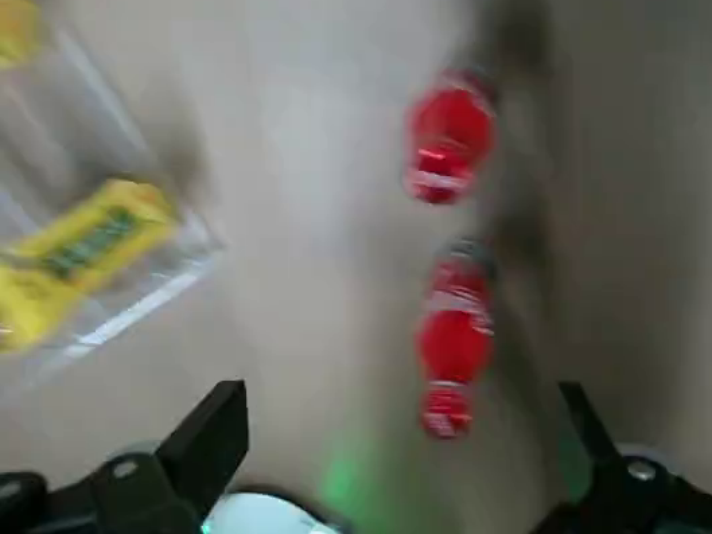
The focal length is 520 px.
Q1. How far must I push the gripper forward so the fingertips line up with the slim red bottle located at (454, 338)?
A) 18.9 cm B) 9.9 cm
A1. A)

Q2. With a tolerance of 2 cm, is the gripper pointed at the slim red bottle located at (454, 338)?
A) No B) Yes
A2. A)

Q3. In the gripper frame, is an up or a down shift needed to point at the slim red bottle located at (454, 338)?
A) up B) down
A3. B)

